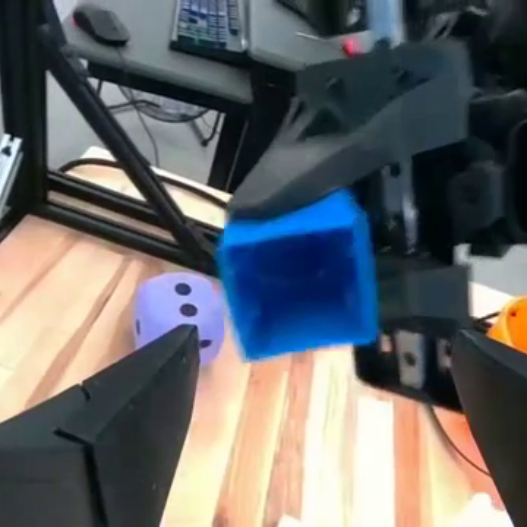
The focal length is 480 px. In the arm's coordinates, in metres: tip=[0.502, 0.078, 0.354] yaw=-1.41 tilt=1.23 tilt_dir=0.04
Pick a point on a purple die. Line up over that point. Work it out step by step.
Purple die: at (176, 299)
Spot straight below the gripper: below the picture
Error right in the picture ≈ -0.033 m
Error up in the picture ≈ 0.263 m
Picture right, in the arm's axes = (cos(yaw), sin(yaw)) = (cos(-1.41), sin(-1.41)) = (0.160, -0.987)
Picture up, in the arm's axes = (-sin(yaw), cos(yaw)) = (0.987, 0.160)
Move = error right × picture right + error up × picture up = -0.033 × (0.160, -0.987) + 0.263 × (0.987, 0.160) = (0.254, 0.075) m
New position = tip + move = (0.502, 0.078) + (0.254, 0.075) = (0.756, 0.153) m
Distance to move = √(0.254² + 0.075²) = 0.265 m
Lined up before the move (within 0.02 m)? 0.265 ≥ 0.02, so no
